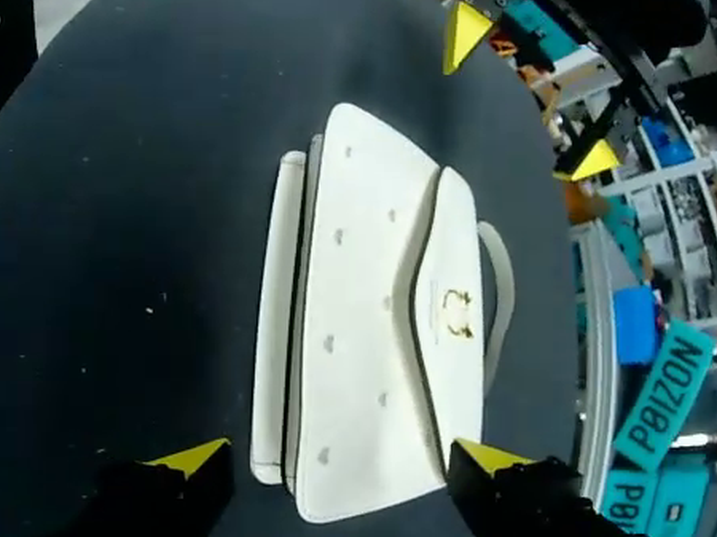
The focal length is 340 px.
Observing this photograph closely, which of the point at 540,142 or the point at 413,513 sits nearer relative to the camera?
the point at 413,513

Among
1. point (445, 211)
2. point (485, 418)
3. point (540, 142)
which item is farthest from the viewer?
point (540, 142)

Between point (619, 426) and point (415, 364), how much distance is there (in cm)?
83.3

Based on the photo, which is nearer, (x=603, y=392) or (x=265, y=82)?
(x=265, y=82)

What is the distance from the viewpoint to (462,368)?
6.85 inches

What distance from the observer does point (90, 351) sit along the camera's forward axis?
4.69 inches

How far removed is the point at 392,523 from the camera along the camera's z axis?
188 mm

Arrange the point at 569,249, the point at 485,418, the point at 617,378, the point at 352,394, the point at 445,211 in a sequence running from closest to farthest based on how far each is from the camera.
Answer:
the point at 352,394, the point at 445,211, the point at 485,418, the point at 569,249, the point at 617,378

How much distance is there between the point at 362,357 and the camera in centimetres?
14.0

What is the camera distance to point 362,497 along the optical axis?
0.394ft

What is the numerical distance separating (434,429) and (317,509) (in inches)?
2.80

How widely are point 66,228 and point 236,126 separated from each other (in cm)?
12.0

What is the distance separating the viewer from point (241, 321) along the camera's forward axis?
0.553 ft

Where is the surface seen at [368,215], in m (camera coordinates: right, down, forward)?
(0.005, -0.025, 0.161)

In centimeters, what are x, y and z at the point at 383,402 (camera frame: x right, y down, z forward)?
(1.1, 5.9, 14.0)

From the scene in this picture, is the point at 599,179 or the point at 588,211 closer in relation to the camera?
the point at 588,211

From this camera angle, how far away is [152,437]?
12.5 centimetres

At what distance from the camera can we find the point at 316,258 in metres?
0.139

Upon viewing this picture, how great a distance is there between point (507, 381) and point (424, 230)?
0.667 ft

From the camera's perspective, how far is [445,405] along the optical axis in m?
0.156

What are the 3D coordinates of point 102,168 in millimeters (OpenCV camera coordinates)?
(-137, -61, 140)

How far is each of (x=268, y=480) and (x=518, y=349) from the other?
0.275 m

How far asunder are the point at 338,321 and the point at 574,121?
3835 mm
